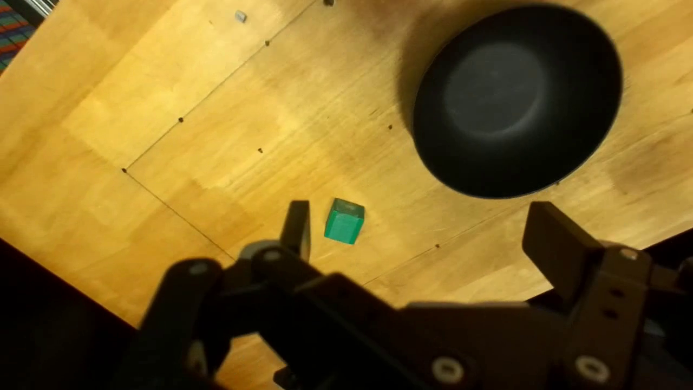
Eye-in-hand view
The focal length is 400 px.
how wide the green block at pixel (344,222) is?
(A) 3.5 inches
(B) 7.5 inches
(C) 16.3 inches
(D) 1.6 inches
(D)

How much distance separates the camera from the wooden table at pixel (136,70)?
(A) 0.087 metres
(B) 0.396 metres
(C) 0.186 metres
(B)

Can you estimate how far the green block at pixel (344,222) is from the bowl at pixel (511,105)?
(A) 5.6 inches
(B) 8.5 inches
(B)

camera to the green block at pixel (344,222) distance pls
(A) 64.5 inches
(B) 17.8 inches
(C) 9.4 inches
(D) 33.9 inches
(B)

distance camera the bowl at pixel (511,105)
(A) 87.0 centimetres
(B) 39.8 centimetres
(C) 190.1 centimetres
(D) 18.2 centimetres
(B)

